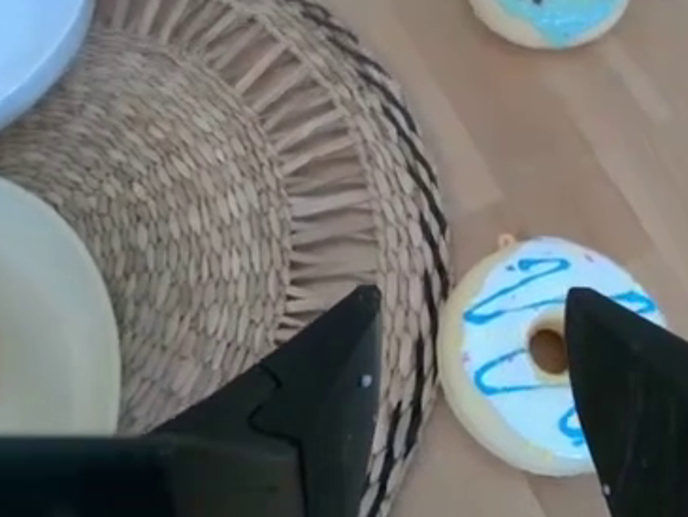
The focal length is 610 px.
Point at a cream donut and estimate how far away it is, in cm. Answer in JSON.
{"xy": [506, 382], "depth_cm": 20.6}
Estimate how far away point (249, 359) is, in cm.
23.5
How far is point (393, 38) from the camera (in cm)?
30.5
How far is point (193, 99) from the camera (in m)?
0.286
